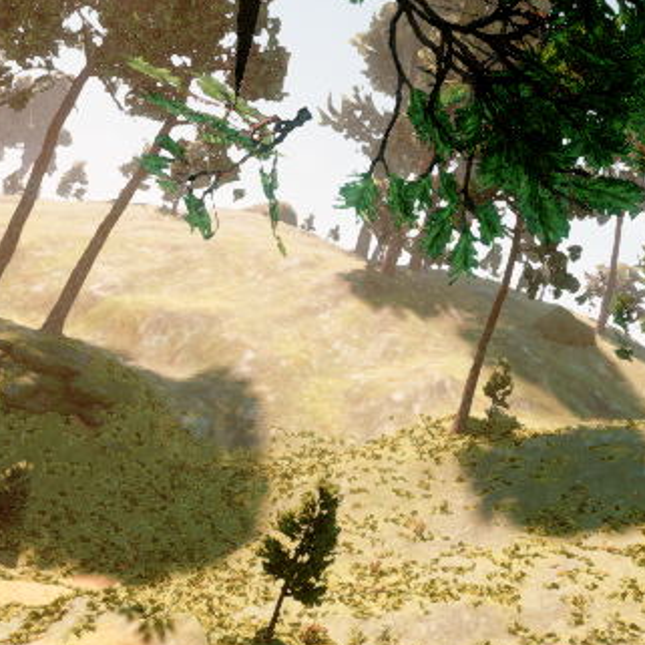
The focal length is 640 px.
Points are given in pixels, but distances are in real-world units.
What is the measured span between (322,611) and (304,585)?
7.06m

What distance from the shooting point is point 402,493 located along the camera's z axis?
30692 mm

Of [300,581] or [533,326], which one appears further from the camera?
[533,326]

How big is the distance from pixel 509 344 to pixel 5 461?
120ft

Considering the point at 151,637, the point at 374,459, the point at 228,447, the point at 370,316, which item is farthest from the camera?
the point at 370,316

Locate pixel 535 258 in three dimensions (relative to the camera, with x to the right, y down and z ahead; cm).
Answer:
(2547, -764, 7354)

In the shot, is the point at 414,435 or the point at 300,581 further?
the point at 414,435

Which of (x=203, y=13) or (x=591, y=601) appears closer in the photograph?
(x=591, y=601)

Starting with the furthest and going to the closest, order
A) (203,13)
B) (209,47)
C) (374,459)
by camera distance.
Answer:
1. (203,13)
2. (209,47)
3. (374,459)

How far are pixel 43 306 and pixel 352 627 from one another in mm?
36939

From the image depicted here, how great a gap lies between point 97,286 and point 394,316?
22.8 meters

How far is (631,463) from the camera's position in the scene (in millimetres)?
29648

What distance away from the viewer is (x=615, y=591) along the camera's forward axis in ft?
66.4

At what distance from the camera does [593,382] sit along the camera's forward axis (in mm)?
51578

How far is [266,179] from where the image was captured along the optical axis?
11.9 ft

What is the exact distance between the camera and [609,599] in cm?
1986

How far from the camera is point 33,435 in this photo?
108ft

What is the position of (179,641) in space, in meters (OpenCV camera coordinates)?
(-2.68, 6.26, 15.15)

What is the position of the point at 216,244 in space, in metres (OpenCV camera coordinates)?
(-9.91, -8.01, 64.47)

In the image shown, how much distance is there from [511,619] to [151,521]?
1687 centimetres

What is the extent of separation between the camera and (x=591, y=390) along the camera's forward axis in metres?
49.4

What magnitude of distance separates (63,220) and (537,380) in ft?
165

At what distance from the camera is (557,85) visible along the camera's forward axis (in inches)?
92.6
